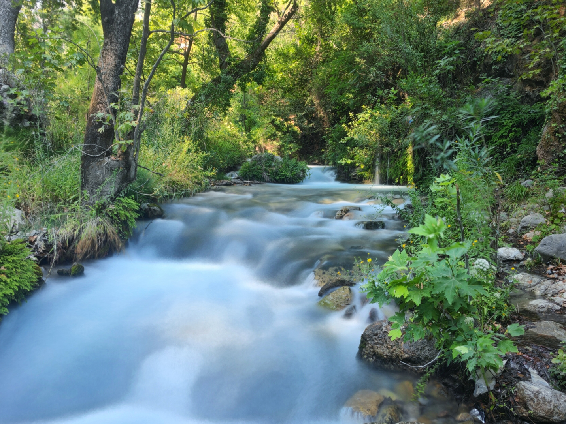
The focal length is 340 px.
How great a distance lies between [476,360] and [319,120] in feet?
47.8

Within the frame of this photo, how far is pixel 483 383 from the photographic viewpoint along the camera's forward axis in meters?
2.64

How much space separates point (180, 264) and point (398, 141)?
6.58 meters

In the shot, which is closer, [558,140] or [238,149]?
[558,140]

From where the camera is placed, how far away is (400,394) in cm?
286

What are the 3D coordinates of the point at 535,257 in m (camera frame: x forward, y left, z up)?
(4.37, -3.14, -0.56)

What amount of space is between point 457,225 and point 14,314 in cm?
506

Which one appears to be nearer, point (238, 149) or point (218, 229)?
point (218, 229)

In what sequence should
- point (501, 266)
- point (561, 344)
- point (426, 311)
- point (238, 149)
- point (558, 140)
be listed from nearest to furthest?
point (426, 311) → point (561, 344) → point (501, 266) → point (558, 140) → point (238, 149)

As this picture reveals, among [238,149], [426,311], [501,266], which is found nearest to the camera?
[426,311]

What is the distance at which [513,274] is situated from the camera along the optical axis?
10.9ft

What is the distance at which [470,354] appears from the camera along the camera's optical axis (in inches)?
79.2

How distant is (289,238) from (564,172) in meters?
4.65

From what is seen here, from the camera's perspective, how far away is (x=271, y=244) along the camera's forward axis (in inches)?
224

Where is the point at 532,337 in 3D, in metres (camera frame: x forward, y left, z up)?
(2.92, -2.08, -1.04)

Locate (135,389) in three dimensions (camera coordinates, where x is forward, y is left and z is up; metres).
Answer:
(2.99, 1.32, -1.59)

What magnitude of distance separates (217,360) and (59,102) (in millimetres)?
8374

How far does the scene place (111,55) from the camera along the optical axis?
5.59 meters

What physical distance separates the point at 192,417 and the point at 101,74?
16.6ft

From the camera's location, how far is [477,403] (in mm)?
2605

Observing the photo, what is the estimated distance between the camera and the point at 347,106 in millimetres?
13732

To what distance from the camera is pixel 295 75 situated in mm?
16504

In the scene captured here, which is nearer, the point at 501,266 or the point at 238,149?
the point at 501,266
